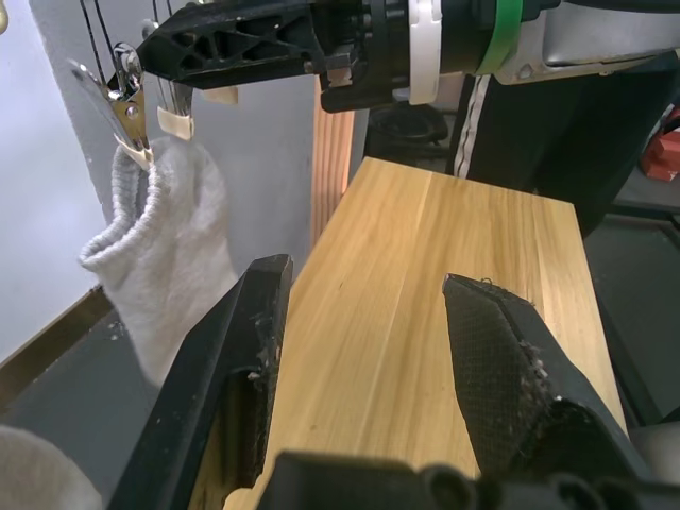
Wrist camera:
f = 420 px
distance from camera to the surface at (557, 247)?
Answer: 44.4 cm
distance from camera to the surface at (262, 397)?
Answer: 6.3 cm
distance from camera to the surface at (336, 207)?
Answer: 53.4 cm
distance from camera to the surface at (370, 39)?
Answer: 14.8 cm
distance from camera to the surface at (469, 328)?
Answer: 8.7 cm
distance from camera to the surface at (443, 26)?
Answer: 15.0 cm
